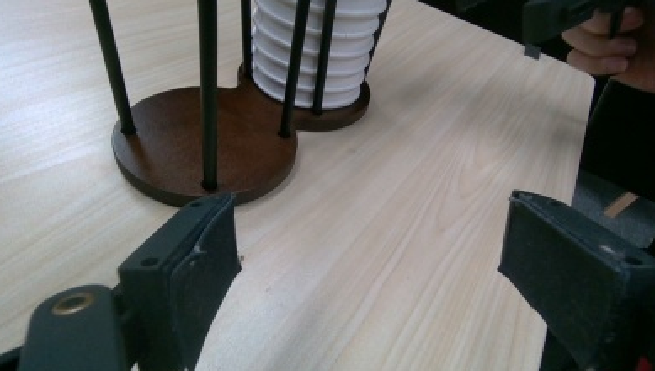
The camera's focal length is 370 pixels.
Question: Which is the more distant of point column 415, row 198 and point column 534, row 365? Use a full sentence.
Answer: In this photo, of point column 415, row 198 and point column 534, row 365, the more distant one is point column 415, row 198.

Question: Point column 416, row 86 further away than point column 573, row 280? True or false?
Answer: true

Question: please estimate depth for point column 314, row 9
Use a full sentence.
Answer: The depth of point column 314, row 9 is 0.216 metres.

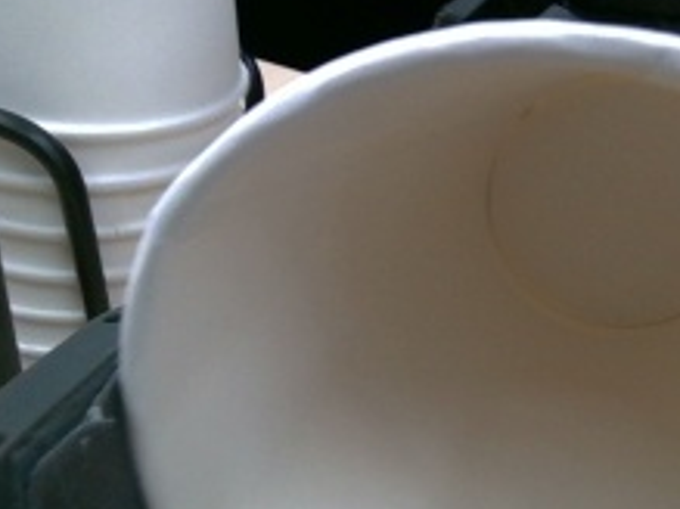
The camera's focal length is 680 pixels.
Question: Which is the more distant of point column 54, row 172 and point column 57, row 321? Use a full sentence.
Answer: In this photo, of point column 54, row 172 and point column 57, row 321, the more distant one is point column 57, row 321.

Question: Point column 150, row 122 further away than point column 541, row 159? True or false?
Answer: true

Question: please estimate depth for point column 76, row 448
Use a full sentence.
Answer: The depth of point column 76, row 448 is 0.067 metres.

